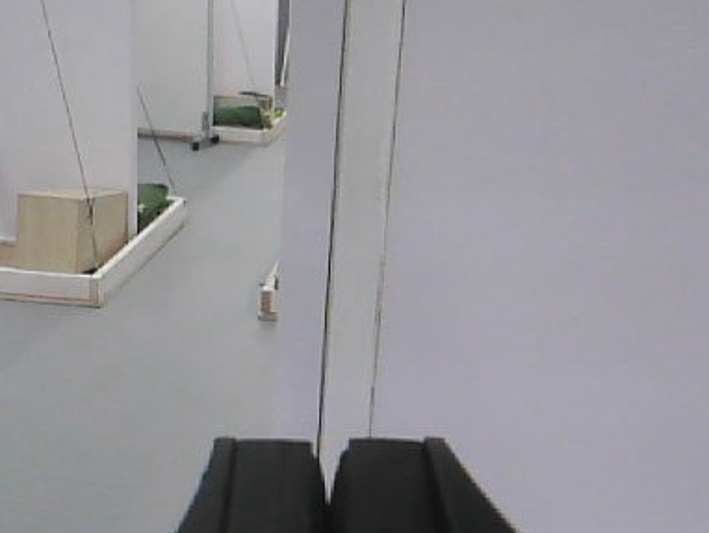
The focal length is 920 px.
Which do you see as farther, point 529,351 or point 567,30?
point 529,351

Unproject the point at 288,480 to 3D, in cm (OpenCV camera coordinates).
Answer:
(-0.7, 2.3, 10.0)

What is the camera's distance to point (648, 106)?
0.524 metres

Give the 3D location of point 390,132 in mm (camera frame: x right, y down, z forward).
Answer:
(21, -78, 535)

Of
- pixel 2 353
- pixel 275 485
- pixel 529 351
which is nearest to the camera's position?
pixel 275 485

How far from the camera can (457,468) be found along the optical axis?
0.104m

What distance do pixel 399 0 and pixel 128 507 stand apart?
1.488 m

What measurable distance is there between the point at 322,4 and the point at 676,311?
273 mm

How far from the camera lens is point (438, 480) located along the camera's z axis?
0.327 feet

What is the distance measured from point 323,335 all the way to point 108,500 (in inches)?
54.44

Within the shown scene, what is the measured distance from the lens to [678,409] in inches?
22.48

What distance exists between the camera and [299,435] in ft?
1.884

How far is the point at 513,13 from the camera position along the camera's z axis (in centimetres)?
51.7

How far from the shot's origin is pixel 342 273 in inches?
22.00

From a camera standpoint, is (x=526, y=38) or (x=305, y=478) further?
(x=526, y=38)

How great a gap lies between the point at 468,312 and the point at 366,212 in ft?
0.293

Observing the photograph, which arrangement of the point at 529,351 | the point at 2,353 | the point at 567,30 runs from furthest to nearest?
the point at 2,353 → the point at 529,351 → the point at 567,30

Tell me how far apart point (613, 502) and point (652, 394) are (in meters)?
0.076

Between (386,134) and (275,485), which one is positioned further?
(386,134)

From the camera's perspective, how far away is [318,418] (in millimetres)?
587

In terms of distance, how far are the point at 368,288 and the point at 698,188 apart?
0.198 metres

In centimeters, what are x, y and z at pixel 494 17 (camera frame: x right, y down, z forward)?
(7.8, -14.0, 51.8)

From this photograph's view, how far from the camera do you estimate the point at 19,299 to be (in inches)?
110.59
